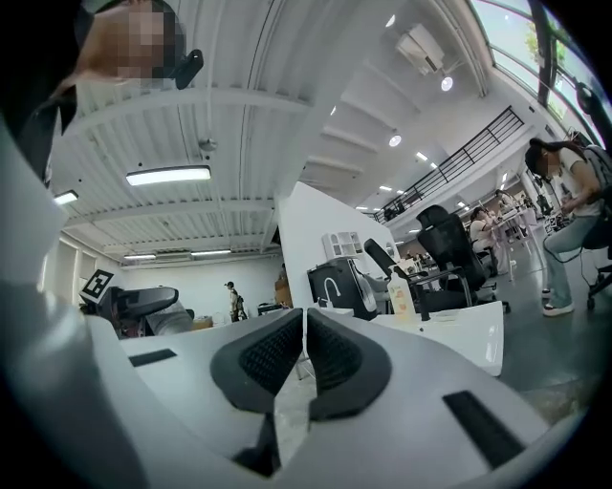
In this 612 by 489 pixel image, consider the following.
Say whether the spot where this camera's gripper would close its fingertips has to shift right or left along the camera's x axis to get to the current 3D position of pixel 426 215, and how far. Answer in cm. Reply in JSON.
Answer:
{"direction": "right", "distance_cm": 100.6}

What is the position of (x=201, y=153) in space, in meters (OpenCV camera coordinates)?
(-1.307, -1.097, 1.406)

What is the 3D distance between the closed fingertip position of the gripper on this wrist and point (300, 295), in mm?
1977

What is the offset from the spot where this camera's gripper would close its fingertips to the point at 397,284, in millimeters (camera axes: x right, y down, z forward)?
(453, 158, 522)

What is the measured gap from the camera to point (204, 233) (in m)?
3.31

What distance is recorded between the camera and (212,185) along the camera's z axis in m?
1.99

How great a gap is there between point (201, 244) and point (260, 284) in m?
2.31

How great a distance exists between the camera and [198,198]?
2135 millimetres

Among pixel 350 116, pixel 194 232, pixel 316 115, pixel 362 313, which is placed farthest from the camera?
pixel 350 116

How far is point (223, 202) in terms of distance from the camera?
7.854ft

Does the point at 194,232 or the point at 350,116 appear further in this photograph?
the point at 350,116

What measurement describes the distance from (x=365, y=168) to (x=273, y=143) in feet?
21.71

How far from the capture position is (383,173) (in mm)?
6178

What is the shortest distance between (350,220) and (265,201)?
239.4cm

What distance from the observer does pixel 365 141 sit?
5283 mm

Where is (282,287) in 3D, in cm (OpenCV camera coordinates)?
(-46.2, 91.2, 272.4)

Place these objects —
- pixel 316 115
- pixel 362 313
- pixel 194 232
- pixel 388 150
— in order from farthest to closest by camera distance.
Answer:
pixel 388 150
pixel 194 232
pixel 362 313
pixel 316 115

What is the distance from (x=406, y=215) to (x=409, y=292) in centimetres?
611.7

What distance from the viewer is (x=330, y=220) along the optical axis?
367.8 cm

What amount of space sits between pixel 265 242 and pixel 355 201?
5636 millimetres

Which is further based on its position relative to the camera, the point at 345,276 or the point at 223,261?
the point at 223,261

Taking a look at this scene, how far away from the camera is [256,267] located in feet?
16.26

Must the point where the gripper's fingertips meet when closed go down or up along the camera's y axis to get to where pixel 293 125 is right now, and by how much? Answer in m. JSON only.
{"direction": "up", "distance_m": 1.364}

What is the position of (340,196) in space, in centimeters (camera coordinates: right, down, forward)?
(191.2, -249.2, 770.8)

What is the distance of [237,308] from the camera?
3.46 meters

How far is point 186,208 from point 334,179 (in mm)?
6485

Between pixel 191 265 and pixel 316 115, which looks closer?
pixel 316 115
